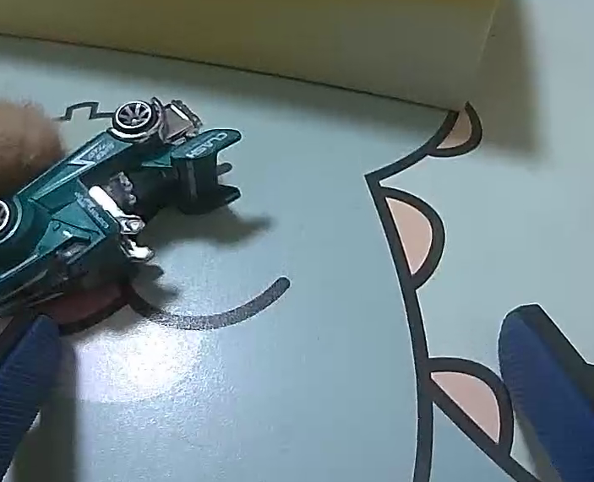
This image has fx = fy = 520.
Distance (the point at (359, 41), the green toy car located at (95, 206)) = 3.6 in
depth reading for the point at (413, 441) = 4.2 in
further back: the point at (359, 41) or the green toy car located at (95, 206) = the point at (359, 41)
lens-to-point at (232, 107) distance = 6.3 in
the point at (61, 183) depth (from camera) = 4.5 in
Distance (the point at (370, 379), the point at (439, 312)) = 1.0 in
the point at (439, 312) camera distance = 4.9 in
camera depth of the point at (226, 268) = 5.1 in
